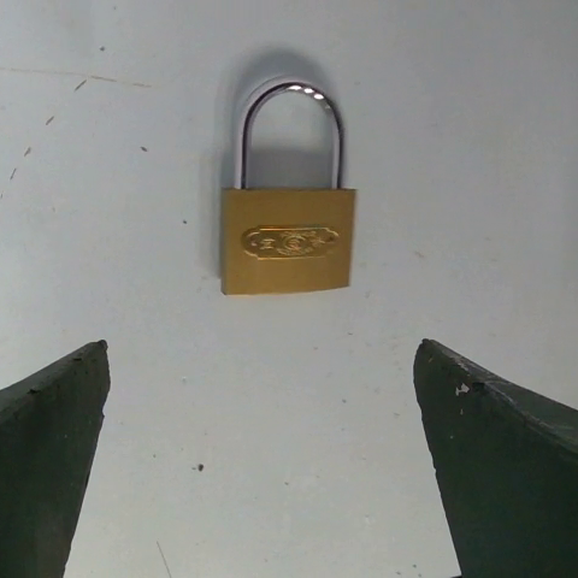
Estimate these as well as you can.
Question: Right or left: which way to slide the gripper toward the brass padlock at (289,225)?
Answer: right

Question: Is the shackle at (282,84) left or right of the gripper, and by how much in centimetres?
Answer: 0.9 cm to the right

Question: How far should I advance the hand so its fingertips are level with the brass padlock at (289,225) in centimetres?
Answer: 9.8 cm

Question: How much more forward travel do the fingers need to be level with the shackle at (282,84) in centimetres?
Answer: 14.5 cm

